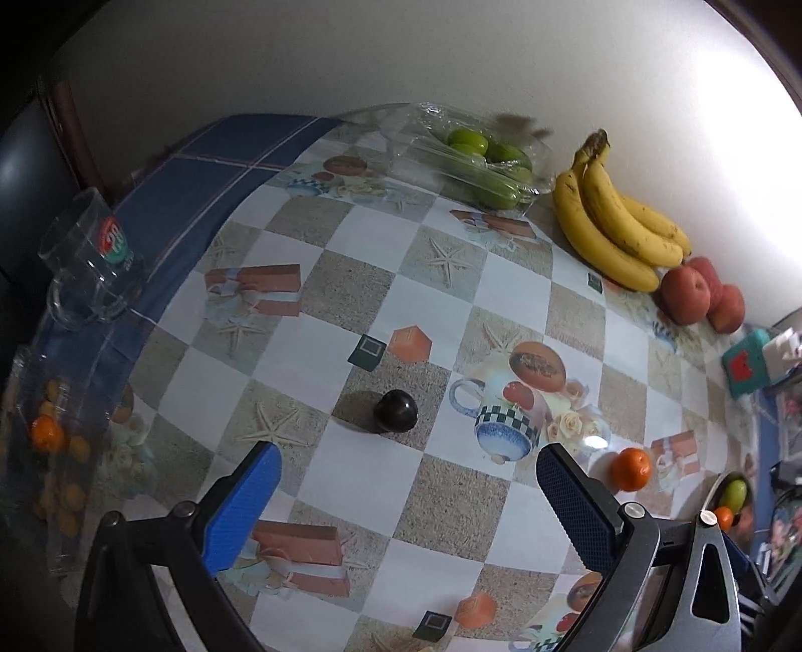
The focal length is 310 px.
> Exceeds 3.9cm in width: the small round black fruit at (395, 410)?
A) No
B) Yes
A
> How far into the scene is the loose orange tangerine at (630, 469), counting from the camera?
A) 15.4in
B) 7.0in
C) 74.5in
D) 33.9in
B
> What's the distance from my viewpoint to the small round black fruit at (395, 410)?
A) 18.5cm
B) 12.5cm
A
